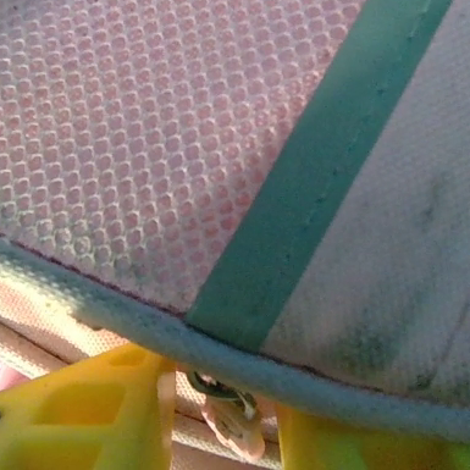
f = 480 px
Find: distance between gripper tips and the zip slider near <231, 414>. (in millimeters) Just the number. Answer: 13
